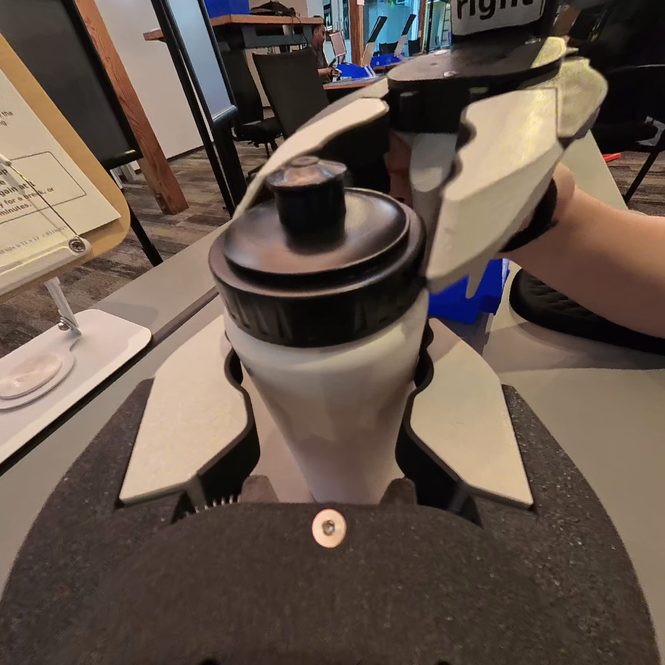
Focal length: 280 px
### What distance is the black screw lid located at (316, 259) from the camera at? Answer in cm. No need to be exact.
The depth is 7 cm.

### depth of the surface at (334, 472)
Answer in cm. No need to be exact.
Maybe 12 cm.

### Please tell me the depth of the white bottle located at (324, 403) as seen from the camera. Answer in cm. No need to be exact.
The camera is 9 cm from the white bottle located at (324, 403).

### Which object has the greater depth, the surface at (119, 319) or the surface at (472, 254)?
The surface at (119, 319) is the more distant one.

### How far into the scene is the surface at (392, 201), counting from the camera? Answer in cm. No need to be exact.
8 cm, roughly.

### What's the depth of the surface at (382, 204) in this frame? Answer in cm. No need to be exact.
I'd estimate 8 cm.

